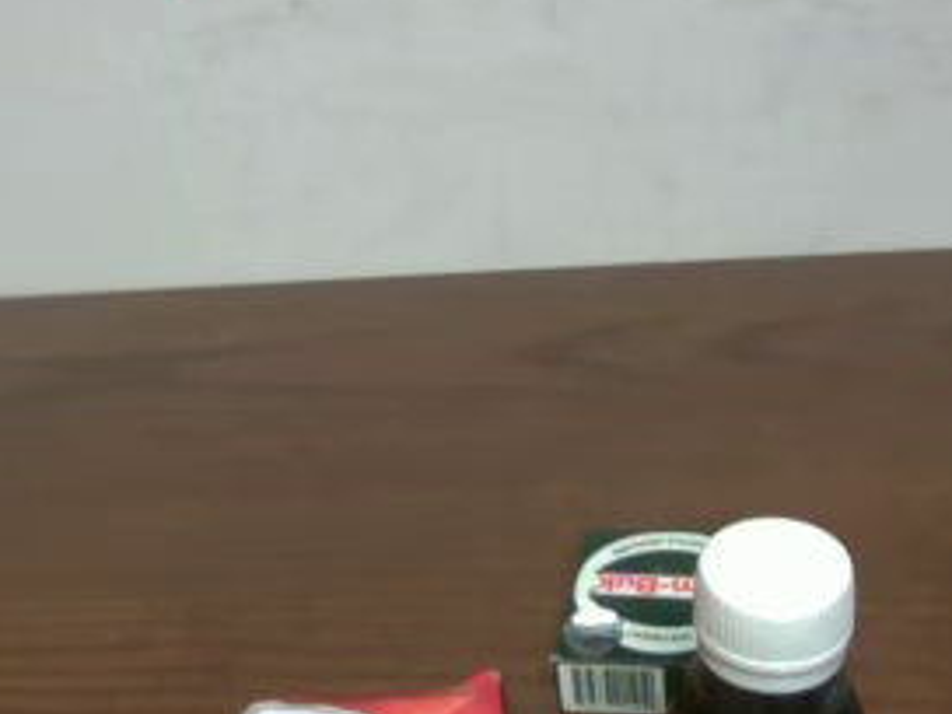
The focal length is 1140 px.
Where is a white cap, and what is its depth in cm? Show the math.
Position in the image: (771, 565)
Opposite edges: (773, 519), (773, 691)
Size in the image = 691 - 519 = 172 px
Actual size ≈ 3.3 cm
Distance from the camera = focal length × actual size / size in the image = 1140 × 3.3 / 172 = 21.9 cm
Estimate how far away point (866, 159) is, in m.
0.58
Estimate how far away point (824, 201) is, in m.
0.60
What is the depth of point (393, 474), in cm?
45.7
